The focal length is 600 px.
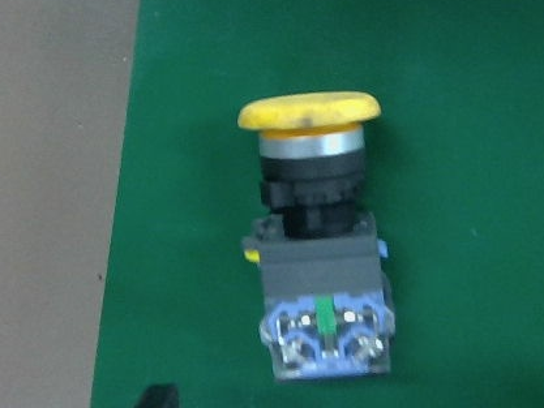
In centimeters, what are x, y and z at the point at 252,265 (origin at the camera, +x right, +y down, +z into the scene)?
(-0.6, 1.9, 18.8)

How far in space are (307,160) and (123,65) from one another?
0.132 meters

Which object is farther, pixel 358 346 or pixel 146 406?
pixel 358 346

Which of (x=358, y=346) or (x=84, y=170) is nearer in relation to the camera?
(x=358, y=346)

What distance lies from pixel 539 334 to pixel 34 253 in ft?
0.694

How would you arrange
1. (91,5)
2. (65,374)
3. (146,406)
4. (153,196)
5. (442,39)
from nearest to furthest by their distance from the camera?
1. (146,406)
2. (442,39)
3. (153,196)
4. (91,5)
5. (65,374)

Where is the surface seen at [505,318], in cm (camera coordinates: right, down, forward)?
(7.1, 3.5, 18.1)

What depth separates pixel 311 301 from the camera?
167 millimetres

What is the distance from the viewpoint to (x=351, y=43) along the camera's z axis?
171 millimetres

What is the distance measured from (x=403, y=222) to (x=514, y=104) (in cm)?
4.7

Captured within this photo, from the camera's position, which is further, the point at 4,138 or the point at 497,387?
the point at 4,138

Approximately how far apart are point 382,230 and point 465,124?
4.0 centimetres

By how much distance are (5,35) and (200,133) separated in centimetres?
13.1

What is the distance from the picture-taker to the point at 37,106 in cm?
26.5

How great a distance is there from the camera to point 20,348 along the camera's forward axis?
0.288 metres

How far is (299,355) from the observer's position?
0.172 m

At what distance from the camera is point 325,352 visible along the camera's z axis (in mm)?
171

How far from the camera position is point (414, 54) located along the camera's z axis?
0.169 meters

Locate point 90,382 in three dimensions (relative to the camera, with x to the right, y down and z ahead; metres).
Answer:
(-0.082, 0.081, 0.287)

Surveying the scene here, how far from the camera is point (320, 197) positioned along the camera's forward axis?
0.159 m

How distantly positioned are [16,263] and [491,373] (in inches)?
8.15

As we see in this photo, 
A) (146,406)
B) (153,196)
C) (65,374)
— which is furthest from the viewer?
(65,374)

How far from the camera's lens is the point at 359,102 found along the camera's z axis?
0.523 feet
